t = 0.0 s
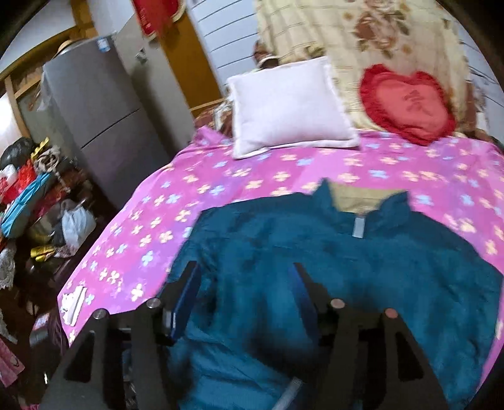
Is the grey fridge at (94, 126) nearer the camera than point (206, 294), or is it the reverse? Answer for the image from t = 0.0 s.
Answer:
point (206, 294)
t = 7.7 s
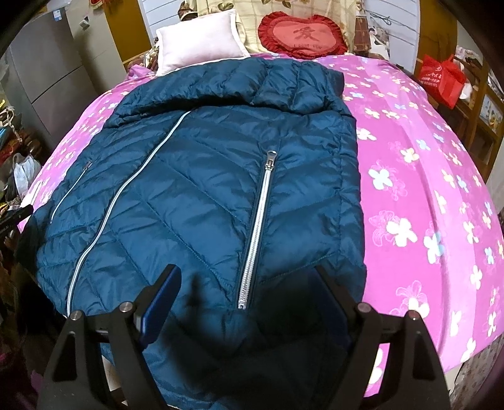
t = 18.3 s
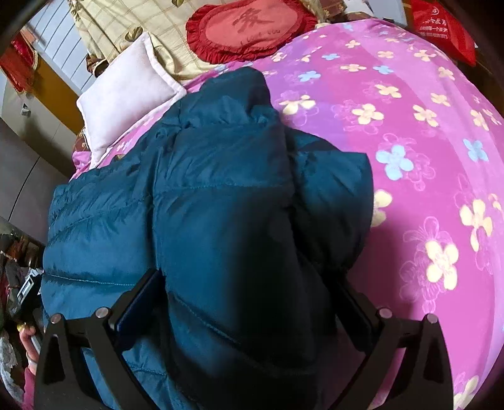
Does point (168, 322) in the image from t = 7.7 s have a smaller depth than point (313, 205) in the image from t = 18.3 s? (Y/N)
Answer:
N
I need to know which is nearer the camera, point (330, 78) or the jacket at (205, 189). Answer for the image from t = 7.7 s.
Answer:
jacket at (205, 189)
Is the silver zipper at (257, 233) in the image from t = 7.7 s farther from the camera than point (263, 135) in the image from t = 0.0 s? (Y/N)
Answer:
N
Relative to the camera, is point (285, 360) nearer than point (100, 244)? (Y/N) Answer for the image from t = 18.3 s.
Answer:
Y
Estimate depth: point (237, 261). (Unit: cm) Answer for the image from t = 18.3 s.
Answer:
7.8
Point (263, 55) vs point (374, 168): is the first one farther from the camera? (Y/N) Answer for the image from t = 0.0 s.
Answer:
Y
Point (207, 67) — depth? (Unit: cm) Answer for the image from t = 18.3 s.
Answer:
53.3
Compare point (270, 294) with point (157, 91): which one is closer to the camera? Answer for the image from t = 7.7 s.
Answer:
point (270, 294)
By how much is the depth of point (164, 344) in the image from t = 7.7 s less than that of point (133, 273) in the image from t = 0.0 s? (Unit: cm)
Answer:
26.8
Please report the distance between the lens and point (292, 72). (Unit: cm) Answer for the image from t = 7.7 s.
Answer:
27.3
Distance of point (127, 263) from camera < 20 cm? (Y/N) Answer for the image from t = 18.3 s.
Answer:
Y
